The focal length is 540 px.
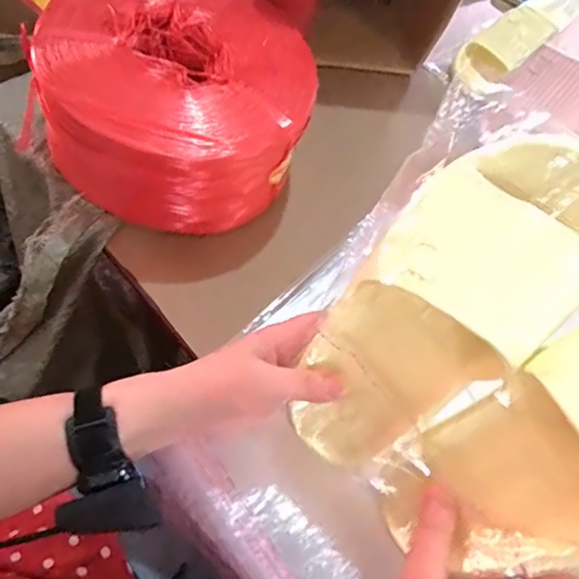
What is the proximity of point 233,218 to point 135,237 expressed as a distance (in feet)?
0.33

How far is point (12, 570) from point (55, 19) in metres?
0.49

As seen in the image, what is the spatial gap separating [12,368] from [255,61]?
41.4 cm

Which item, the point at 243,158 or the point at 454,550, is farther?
the point at 243,158

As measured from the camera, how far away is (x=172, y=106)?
454 millimetres

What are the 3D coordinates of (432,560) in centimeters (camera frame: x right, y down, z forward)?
(7.8, 15.5, 35.4)

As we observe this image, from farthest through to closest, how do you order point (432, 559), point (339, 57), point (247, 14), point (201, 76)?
1. point (339, 57)
2. point (247, 14)
3. point (201, 76)
4. point (432, 559)

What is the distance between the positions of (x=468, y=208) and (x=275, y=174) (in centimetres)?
22.8

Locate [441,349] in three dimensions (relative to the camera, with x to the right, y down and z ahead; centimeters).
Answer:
(9.1, 3.5, 36.7)

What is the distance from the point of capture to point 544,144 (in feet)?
1.05

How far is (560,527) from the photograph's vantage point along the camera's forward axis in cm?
33.1

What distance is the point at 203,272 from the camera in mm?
561

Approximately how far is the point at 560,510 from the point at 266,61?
16.24 inches

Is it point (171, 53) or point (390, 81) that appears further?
point (390, 81)

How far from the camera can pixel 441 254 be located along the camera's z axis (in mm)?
336

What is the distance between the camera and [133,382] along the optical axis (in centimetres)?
39.2

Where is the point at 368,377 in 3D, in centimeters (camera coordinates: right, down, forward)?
(4.8, 5.6, 38.1)

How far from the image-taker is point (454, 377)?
1.204ft

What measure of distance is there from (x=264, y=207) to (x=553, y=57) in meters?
0.38

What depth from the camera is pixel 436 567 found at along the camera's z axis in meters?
0.35

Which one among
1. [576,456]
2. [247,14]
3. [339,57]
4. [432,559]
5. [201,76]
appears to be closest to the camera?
[576,456]

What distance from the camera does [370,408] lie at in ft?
1.26

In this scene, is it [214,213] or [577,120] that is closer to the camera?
[214,213]
